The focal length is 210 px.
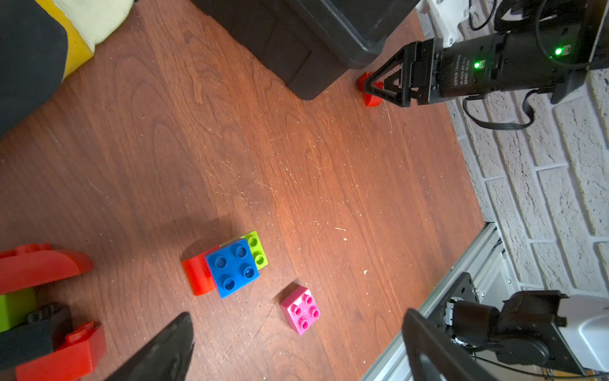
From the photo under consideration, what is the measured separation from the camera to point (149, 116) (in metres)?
0.20

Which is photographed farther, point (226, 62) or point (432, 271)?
point (432, 271)

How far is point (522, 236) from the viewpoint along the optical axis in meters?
0.53

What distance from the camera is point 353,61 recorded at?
207 millimetres

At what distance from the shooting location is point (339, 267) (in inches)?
11.19

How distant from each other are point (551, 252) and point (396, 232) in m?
0.47

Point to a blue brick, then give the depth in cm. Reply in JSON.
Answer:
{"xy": [232, 268], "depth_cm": 16.2}

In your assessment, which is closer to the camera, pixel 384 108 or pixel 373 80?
pixel 373 80

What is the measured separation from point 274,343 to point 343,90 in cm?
34.2

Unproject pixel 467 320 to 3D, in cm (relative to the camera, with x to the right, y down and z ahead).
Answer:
(27.4, 19.0, 34.8)

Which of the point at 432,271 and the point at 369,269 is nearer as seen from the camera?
the point at 369,269

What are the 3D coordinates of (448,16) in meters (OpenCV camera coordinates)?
(0.176, -0.198, 0.252)

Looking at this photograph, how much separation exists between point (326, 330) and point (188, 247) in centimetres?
18.5

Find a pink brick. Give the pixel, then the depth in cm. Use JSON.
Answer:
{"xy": [301, 309], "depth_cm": 22.4}

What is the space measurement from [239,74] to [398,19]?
6.76 inches

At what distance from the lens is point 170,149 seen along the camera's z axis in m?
0.20

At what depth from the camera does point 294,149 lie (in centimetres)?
27.8

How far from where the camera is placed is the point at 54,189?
0.16 m

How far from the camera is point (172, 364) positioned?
0.08 metres
